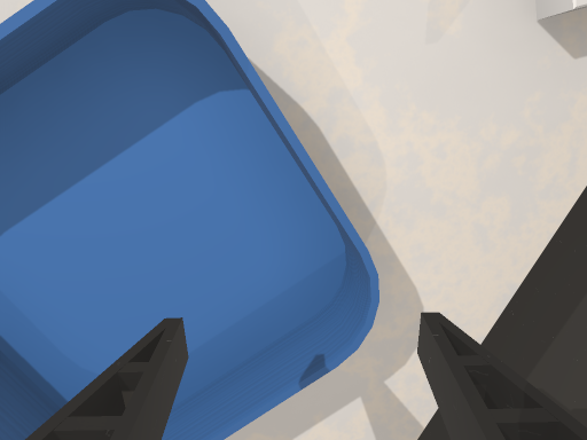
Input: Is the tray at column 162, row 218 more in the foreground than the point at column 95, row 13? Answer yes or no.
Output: no
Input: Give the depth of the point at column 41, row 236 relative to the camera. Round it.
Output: 20 cm
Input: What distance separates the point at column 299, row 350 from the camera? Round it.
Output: 21 cm
